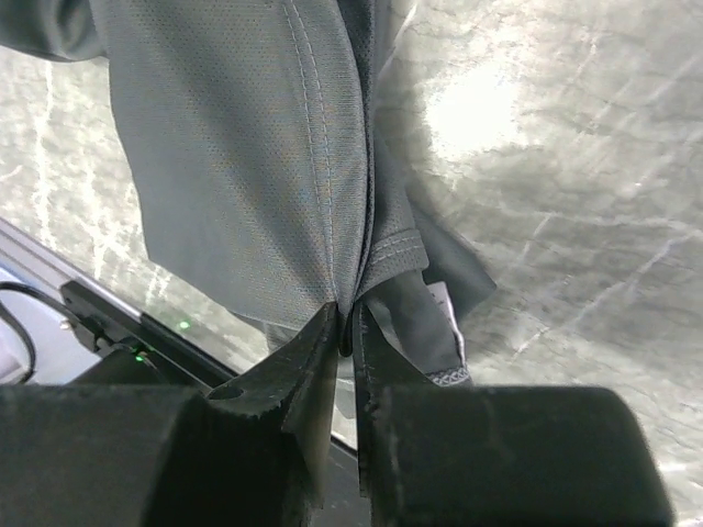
Looking at this photo, is the point at (223, 30) or the point at (610, 146) farther from where the picture was taken? -> point at (223, 30)
Checking: how far is the point at (410, 250) from my camera right now (inches)? -> 5.7
How far is the point at (569, 332) from where the picture was taken (inches)? -> 6.1
how far away is the point at (410, 250) from the point at (33, 227)
Use inches. -> 13.3
In this photo, does the point at (33, 227) lie less than 9 in from the point the shot was taken from? (Y/N) -> N
Camera-wise, the point at (200, 259) or the point at (408, 193), which is closer? -> point at (408, 193)
What is the Euclidean distance between the point at (569, 332) and the point at (200, 259) (inches)? -> 6.1
